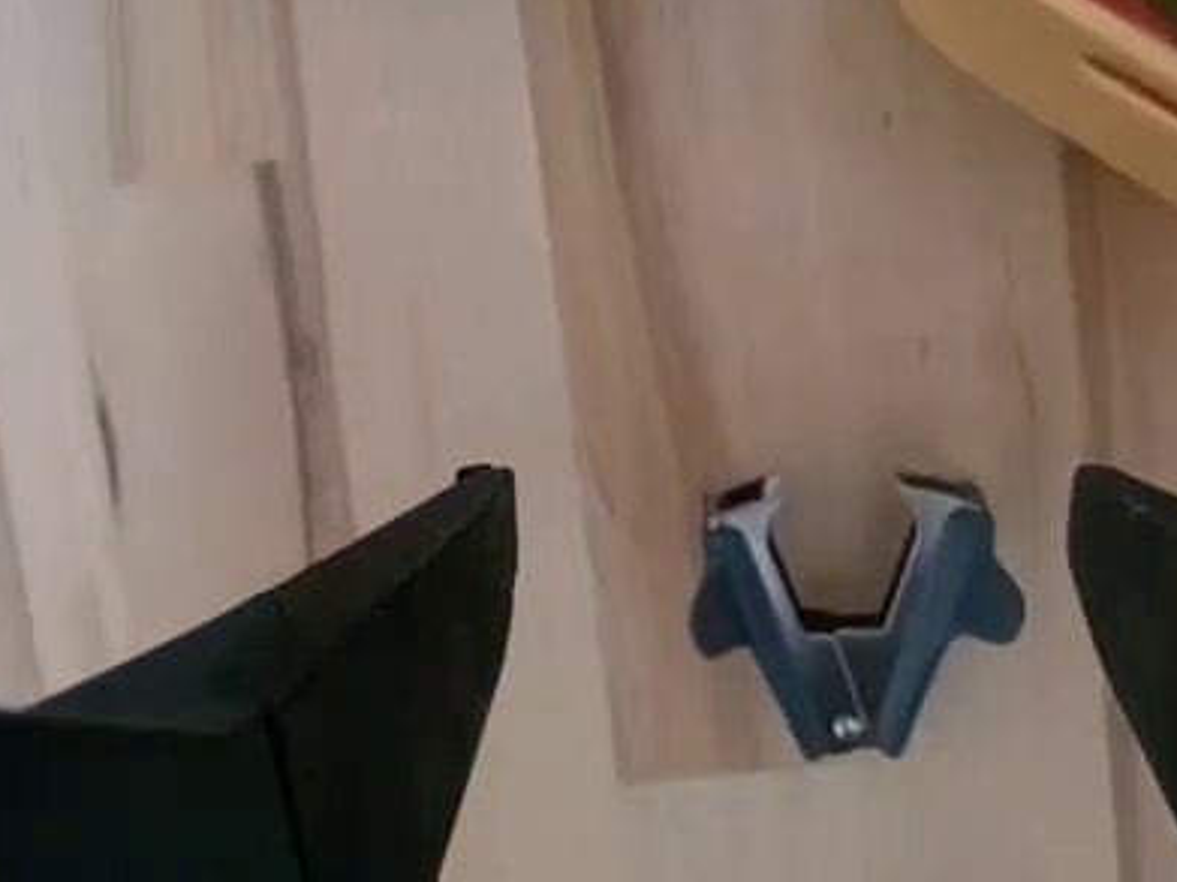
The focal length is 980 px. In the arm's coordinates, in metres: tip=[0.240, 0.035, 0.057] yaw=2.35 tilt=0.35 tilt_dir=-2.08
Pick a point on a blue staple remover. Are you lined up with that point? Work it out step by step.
Blue staple remover: at (844, 627)
Where the gripper would land: (810, 446)
Error right in the picture ≈ 0.006 m
Error up in the picture ≈ -0.030 m
Picture right, in the arm's axes = (cos(yaw), sin(yaw)) = (cos(2.35), sin(2.35)) = (-0.703, 0.711)
Picture up, in the arm's axes = (-sin(yaw), cos(yaw)) = (-0.711, -0.703)
Move = error right × picture right + error up × picture up = 0.006 × (-0.703, 0.711) + (-0.030) × (-0.711, -0.703) = (0.017, 0.025) m
Target = tip + move = (0.240, 0.035) + (0.017, 0.025) = (0.257, 0.060) m
Length of the move = √(0.017² + 0.025²) = 0.030 m
Lined up (within 0.02 m)? 0.030 ≥ 0.02, so no
